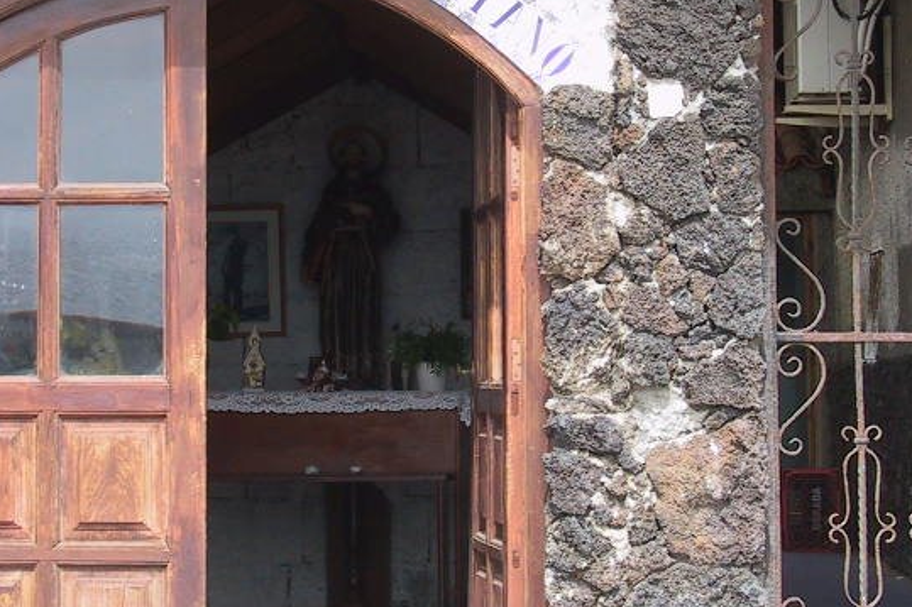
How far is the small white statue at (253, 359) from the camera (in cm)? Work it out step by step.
Edges: (254, 328), (253, 390)
Physical size ≈ 34.1 cm
Size in pixels = sqrt((254 - 253)^2 + (390 - 328)^2) = 62 px
Focal length ≈ 2010 px
Distance = focal length * physical size / size in pixels = 2010 * 34.1 / 62 = 1105.5 cm
